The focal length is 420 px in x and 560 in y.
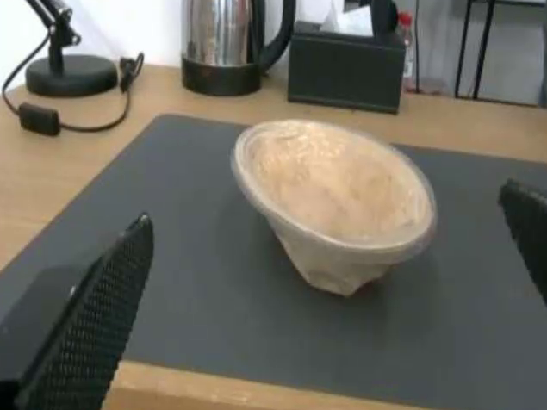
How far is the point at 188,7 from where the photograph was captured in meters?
0.713

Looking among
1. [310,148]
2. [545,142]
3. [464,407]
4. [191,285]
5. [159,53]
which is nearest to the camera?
[464,407]

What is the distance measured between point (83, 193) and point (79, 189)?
1.3 centimetres

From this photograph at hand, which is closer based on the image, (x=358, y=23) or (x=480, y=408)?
(x=480, y=408)

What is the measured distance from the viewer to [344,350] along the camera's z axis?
11.10 inches

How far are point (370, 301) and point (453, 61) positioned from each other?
2.945m

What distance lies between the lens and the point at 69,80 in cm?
67.1

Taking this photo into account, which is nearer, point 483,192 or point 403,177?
point 403,177

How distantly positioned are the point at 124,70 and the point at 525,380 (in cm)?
69.3

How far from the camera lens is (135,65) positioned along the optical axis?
76.1 cm

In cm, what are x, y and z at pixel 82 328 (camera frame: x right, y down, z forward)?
(-3.7, 1.8, 8.5)

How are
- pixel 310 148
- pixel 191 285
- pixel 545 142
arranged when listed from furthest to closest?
pixel 545 142 → pixel 310 148 → pixel 191 285

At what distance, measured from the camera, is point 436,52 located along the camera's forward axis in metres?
2.886

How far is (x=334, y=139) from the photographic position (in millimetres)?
421

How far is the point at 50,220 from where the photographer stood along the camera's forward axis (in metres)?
0.386

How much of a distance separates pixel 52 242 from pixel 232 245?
5.85 inches

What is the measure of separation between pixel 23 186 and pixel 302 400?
343mm

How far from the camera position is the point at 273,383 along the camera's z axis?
0.257 metres

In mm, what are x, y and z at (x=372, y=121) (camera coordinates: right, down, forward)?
(164, -102, 679)

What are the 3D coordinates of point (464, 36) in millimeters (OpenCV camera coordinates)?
(1271, -835, 2688)

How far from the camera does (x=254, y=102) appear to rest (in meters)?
0.717

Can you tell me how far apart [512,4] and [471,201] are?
8.825ft

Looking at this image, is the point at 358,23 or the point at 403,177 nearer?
the point at 403,177
